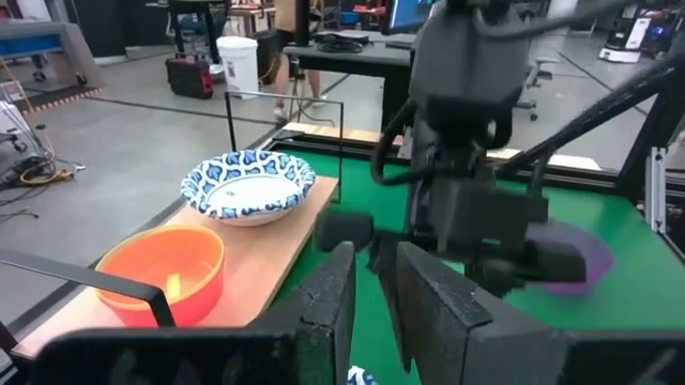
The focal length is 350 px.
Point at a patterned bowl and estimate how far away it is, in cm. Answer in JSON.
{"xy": [246, 186], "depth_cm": 53.2}
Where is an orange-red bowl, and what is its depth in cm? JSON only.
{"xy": [169, 257], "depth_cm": 38.2}
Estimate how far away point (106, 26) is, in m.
4.314
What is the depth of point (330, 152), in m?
0.773
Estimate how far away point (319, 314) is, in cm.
6.2
